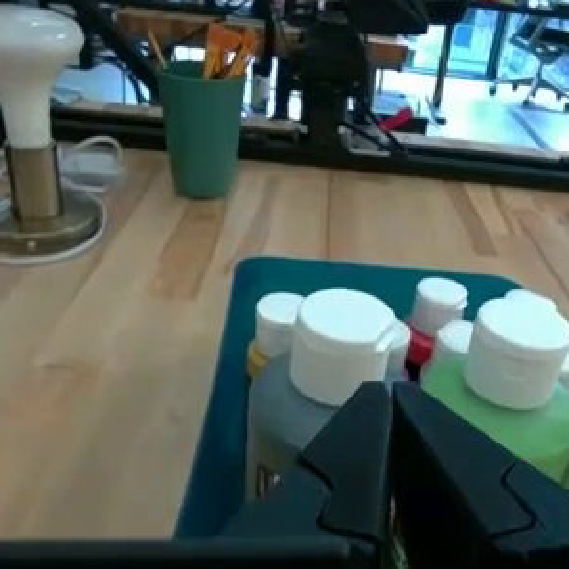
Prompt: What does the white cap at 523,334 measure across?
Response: My estimate is 1.0in.

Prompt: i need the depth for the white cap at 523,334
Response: Estimated at 6.8in.

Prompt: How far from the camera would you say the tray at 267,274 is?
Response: It's about 15.8in away.

